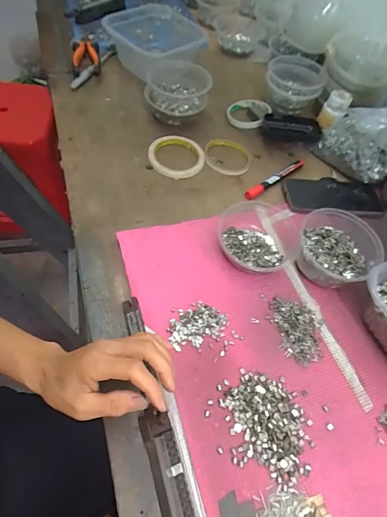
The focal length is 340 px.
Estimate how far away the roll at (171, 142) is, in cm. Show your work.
Edges: (148, 157), (204, 157)
True size across the view ~ 10.0 cm
Size in pixels = 204 - 148 = 56 px
Distance = focal length * true size / size in pixels = 340 * 10.0 / 56 = 60.7 cm
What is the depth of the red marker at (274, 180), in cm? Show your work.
Edges: (245, 197), (302, 161)
True size across the view ~ 11.9 cm
Size in pixels = sqrt((302 - 245)**2 + (197 - 161)**2) = 67 px
Distance = focal length * true size / size in pixels = 340 * 11.9 / 67 = 60.4 cm
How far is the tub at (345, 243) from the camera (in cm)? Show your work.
Edges: (296, 258), (384, 258)
True size across the view ~ 12.4 cm
Size in pixels = 384 - 296 = 88 px
Distance = focal length * true size / size in pixels = 340 * 12.4 / 88 = 47.9 cm
